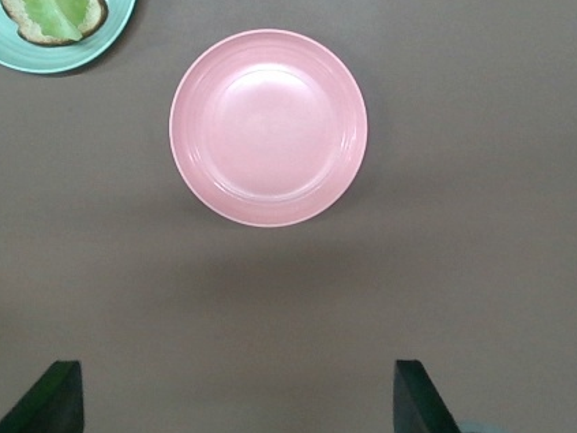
### Not the length, the width: how wide is the pink plate, in centimetres? Just the number.
19.6

